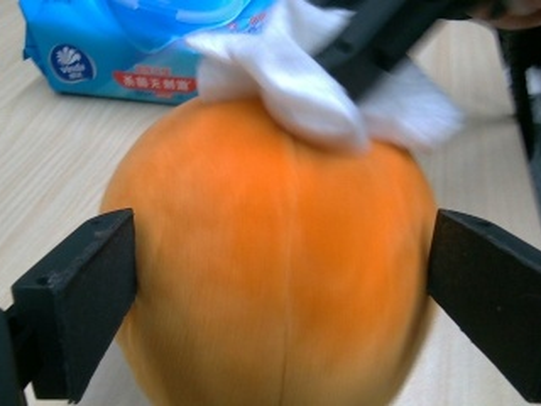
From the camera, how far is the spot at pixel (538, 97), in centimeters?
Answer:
139.1 centimeters.
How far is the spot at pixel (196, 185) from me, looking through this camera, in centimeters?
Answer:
8.1 centimeters.
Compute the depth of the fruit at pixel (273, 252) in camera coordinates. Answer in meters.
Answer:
0.082 meters.
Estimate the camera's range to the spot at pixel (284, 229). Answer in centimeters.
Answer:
8.1 centimeters.
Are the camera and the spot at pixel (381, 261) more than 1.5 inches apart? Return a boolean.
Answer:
True
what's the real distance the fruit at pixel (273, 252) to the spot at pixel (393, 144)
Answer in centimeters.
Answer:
5.4 centimeters.
